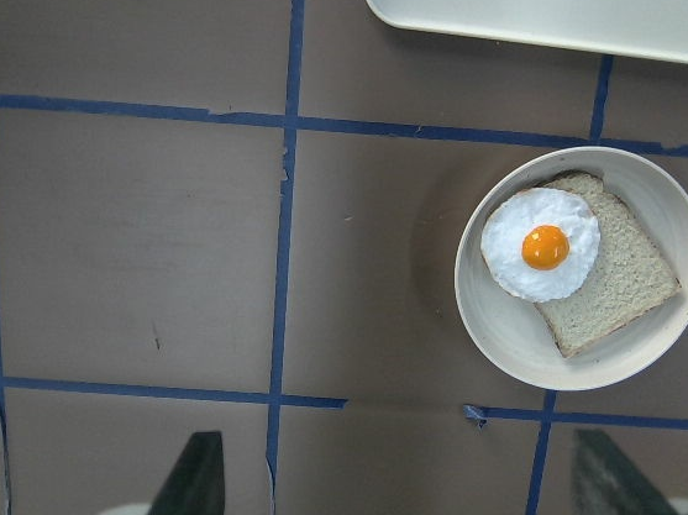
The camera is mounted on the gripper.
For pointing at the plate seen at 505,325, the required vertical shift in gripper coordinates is down.
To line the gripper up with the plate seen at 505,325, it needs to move 5 inches right.
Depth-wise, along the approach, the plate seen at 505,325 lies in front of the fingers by 13 inches.
